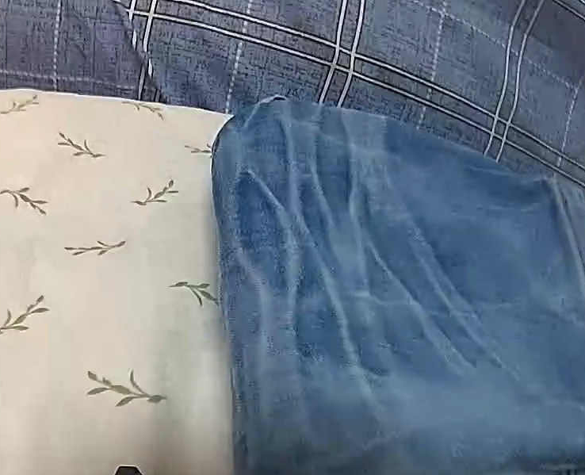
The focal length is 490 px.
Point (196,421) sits 165 mm from the camera.
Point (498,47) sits 428 mm from the camera.
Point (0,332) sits 164 mm from the camera.
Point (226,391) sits 180 mm from the camera.
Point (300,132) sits 222 mm from the camera.
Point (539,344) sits 186 mm from the camera.
